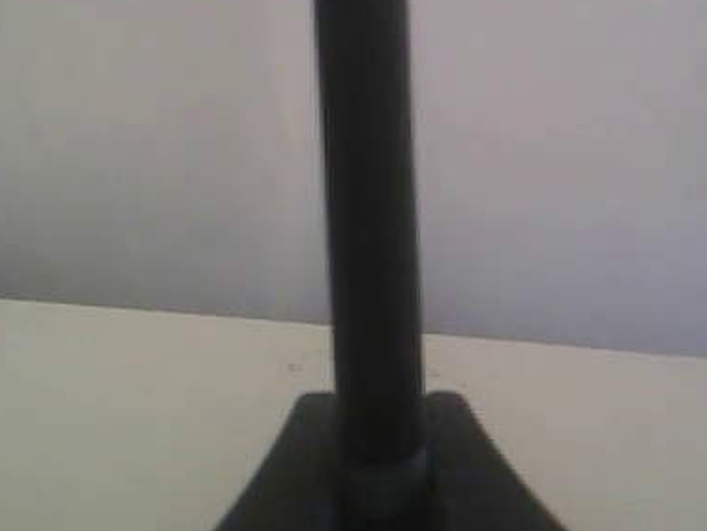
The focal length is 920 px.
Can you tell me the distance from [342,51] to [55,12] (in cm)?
56.7

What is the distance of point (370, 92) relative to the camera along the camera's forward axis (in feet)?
0.280

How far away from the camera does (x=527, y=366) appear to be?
0.524 metres

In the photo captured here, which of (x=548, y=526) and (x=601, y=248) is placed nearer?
(x=548, y=526)

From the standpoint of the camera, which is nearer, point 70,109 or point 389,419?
point 389,419

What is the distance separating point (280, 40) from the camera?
56.1cm

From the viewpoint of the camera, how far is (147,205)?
26.17 inches

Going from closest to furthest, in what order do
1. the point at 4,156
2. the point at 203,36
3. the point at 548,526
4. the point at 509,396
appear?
the point at 548,526, the point at 509,396, the point at 203,36, the point at 4,156

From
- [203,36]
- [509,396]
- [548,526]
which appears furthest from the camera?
[203,36]

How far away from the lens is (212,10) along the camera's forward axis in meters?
0.564

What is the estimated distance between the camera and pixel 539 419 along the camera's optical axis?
487 mm

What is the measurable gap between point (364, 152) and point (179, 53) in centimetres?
52.8

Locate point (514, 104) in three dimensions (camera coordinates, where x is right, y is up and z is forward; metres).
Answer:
(0.095, 0.095, 0.539)

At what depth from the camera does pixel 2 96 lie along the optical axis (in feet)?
2.128

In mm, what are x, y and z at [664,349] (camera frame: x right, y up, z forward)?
(202, -54, 603)

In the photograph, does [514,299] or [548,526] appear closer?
[548,526]

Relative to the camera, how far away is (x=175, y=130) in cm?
62.2

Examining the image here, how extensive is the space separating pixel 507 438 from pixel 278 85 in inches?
10.19

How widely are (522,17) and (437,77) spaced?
0.203 ft

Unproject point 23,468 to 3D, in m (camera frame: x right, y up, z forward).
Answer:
(-0.176, -0.108, 0.505)

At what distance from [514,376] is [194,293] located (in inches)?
11.01

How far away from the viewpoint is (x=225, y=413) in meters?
0.523

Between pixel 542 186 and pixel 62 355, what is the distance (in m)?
0.318
